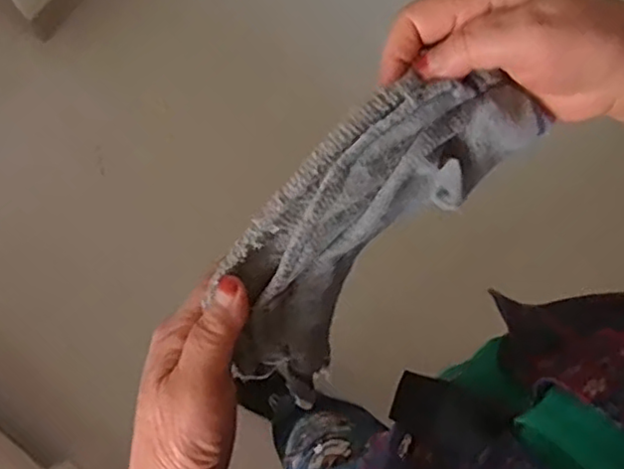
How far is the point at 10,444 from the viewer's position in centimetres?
112.5

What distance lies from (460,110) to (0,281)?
1.743 meters

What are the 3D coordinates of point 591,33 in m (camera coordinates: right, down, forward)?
(0.123, -0.088, 0.290)

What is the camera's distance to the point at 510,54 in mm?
298

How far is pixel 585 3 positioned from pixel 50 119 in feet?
5.697

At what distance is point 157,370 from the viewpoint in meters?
0.320

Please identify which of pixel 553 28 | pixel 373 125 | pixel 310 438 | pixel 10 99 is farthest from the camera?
pixel 10 99

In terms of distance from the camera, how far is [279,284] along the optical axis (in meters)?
0.332

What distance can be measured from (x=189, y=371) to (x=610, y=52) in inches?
9.43

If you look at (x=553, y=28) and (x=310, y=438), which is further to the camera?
(x=310, y=438)

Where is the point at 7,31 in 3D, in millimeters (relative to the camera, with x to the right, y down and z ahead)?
(-757, -505, 1639)

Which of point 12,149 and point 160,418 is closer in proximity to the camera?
point 160,418

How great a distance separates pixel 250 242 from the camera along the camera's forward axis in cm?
32.5

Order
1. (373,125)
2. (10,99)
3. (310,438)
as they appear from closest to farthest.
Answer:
(373,125) < (310,438) < (10,99)

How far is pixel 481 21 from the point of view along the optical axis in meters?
0.304

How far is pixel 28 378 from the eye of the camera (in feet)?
5.970

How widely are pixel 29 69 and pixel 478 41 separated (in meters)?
1.670

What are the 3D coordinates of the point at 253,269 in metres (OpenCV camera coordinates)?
(-0.029, 0.018, 0.328)

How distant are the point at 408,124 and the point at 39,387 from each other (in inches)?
69.87

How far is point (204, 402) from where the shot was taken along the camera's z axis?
0.308 meters

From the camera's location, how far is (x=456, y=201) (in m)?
0.349

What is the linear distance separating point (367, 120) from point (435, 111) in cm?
3.4

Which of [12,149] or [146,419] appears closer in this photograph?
[146,419]
